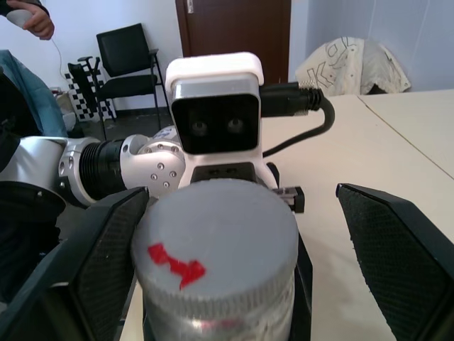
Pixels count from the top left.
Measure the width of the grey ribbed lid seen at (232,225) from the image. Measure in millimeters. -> 45 mm
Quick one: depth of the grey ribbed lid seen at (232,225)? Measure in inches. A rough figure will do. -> 3 in
